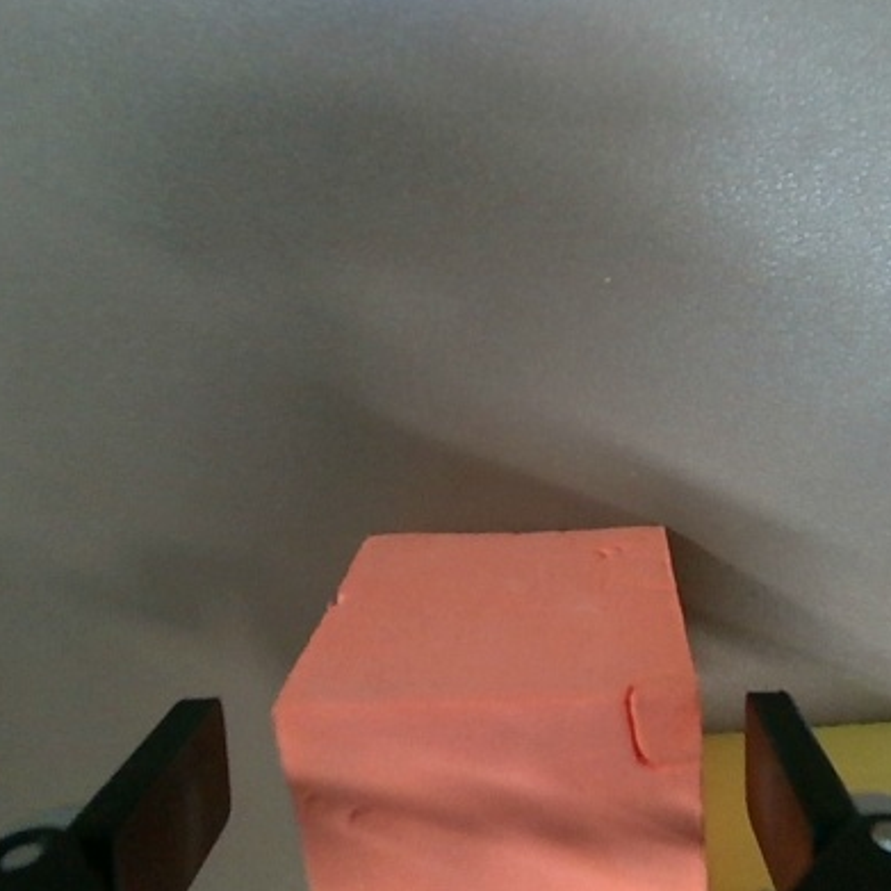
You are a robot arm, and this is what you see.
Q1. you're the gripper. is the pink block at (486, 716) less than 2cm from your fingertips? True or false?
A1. false

